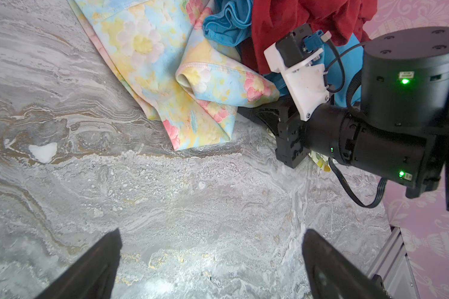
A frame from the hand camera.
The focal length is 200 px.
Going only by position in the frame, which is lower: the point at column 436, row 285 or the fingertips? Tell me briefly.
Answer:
In the frame, the point at column 436, row 285 appears lower than the fingertips.
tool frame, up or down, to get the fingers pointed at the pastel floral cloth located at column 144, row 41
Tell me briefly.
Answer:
You'd move up.
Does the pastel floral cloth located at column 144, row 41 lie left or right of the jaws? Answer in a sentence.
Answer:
To center on the pastel floral cloth located at column 144, row 41, the arm must translate left.
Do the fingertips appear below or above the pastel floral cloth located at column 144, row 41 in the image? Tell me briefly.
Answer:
The fingertips appear below the pastel floral cloth located at column 144, row 41 in the image.
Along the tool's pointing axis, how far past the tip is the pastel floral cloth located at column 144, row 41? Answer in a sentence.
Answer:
Moving straight along its axis, the tool tip reaches the level of the pastel floral cloth located at column 144, row 41 after 20.1 cm.
